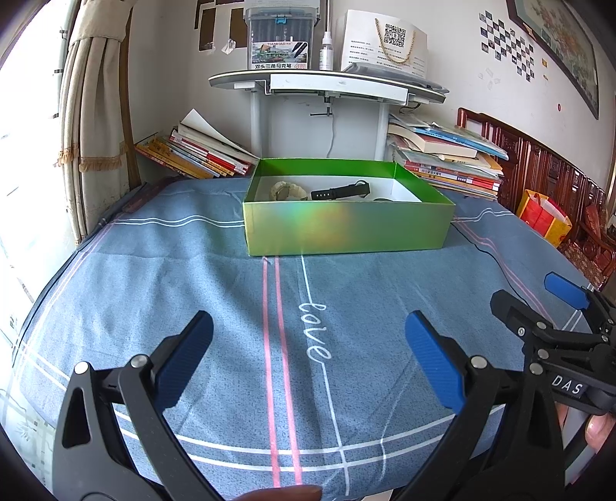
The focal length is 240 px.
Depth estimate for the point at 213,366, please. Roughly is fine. 17 cm.
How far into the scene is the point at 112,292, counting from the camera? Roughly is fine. 22 cm.
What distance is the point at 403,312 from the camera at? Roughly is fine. 22 cm.
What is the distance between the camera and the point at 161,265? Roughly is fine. 27 cm.
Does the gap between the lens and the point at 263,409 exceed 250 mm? Nope.
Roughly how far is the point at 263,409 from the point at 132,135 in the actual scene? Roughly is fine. 60 cm.
